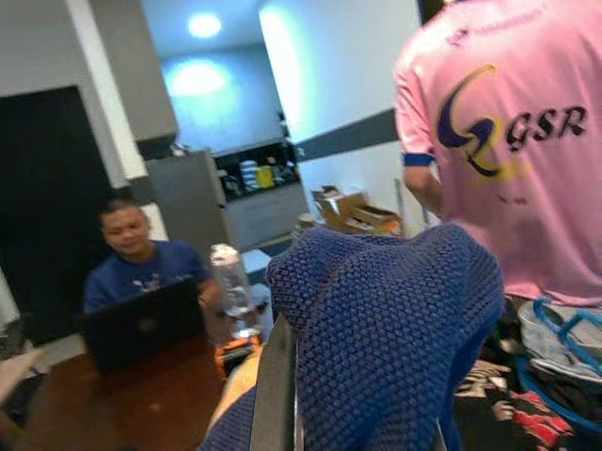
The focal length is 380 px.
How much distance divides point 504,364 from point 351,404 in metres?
0.750

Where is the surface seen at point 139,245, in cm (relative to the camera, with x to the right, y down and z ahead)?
(-55.3, 6.9, 131.1)

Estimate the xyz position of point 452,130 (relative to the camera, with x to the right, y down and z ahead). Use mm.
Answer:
(313, -197, 789)

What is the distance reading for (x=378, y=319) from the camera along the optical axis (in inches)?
2.67

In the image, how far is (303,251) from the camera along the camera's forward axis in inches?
3.30

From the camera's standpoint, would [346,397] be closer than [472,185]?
Yes

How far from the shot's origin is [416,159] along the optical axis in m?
0.841

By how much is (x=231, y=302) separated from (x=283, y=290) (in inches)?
36.61

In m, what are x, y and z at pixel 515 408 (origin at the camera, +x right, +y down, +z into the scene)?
(0.278, 0.237, 0.493)

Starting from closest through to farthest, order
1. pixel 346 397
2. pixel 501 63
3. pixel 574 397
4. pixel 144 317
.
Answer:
pixel 346 397, pixel 574 397, pixel 501 63, pixel 144 317

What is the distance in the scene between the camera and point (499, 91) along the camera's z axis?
2.371 feet

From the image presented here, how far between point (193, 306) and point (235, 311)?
0.150 metres

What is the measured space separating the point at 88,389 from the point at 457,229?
1042 mm

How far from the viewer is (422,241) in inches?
3.37

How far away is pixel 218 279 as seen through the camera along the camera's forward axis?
0.971 m

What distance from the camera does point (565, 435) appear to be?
0.450m

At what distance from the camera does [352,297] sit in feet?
0.234

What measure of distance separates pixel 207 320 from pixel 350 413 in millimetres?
1144

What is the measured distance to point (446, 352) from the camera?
0.216 ft

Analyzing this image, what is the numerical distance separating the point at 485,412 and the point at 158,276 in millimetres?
1178

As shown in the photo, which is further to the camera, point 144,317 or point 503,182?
point 144,317

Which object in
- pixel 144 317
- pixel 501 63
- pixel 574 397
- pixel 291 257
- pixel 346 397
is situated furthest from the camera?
pixel 144 317

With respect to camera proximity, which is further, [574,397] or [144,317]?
[144,317]
